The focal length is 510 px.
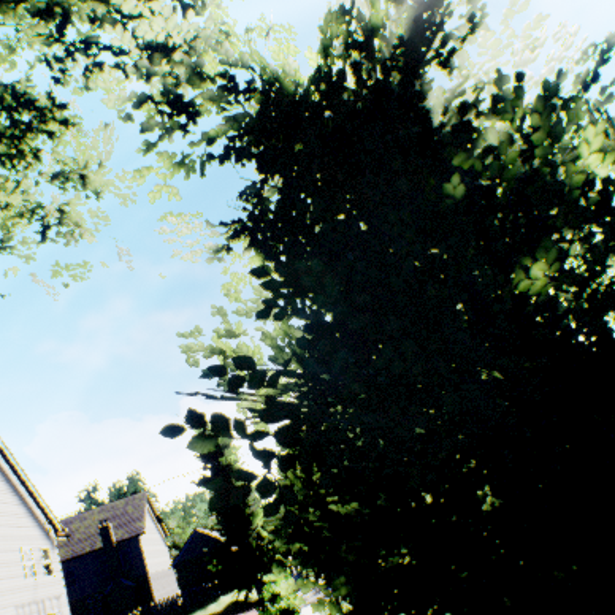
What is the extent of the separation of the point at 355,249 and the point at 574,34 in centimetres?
246

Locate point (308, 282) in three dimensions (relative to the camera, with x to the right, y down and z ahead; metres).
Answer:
(-0.01, -0.10, 2.53)

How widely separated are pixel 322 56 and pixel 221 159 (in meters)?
0.87

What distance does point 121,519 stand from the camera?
44.4 m

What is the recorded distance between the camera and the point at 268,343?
3697 mm

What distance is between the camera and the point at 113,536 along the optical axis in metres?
41.3

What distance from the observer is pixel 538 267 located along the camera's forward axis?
183cm

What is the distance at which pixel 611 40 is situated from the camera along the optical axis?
314 cm

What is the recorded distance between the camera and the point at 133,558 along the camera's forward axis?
134 feet

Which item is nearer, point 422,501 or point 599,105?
point 422,501

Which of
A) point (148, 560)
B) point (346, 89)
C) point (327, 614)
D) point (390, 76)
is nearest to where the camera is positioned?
point (346, 89)

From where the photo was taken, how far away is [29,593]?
2106 cm

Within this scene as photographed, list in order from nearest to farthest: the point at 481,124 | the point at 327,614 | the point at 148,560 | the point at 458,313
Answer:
the point at 458,313 → the point at 481,124 → the point at 327,614 → the point at 148,560

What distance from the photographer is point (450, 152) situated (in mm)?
1696

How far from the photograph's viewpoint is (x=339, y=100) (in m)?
3.19

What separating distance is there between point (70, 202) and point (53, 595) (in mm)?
23401

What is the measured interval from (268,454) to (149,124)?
221 centimetres

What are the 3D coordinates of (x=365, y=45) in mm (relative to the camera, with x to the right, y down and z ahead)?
(316, -1486, 3214)

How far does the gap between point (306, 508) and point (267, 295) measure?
1720mm

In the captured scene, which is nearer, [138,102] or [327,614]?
[138,102]

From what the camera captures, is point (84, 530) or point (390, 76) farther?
point (84, 530)

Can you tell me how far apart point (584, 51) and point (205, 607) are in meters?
42.3

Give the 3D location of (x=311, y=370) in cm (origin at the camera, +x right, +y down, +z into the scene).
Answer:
(1, 31, 244)
